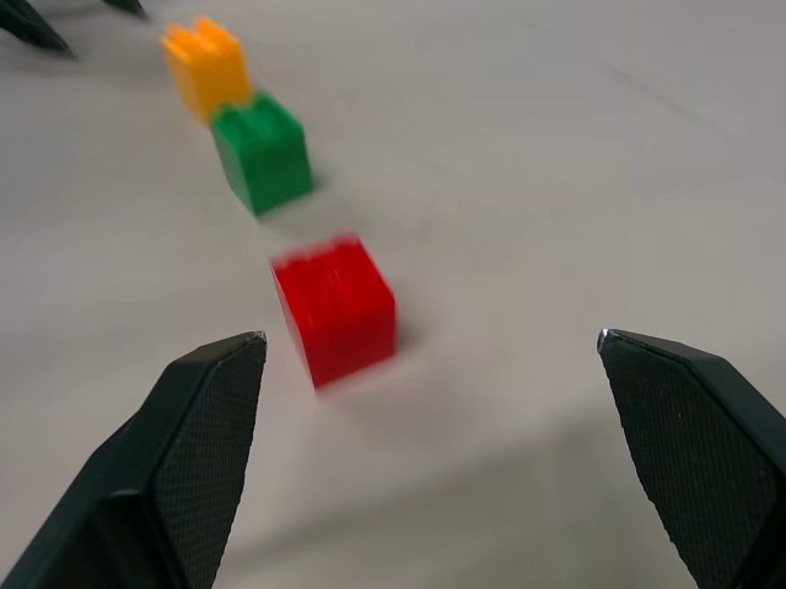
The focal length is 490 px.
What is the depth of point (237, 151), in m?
0.203
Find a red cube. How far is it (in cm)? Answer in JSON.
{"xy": [333, 307], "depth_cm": 15.1}
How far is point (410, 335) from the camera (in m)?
0.189
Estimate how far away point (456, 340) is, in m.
0.188
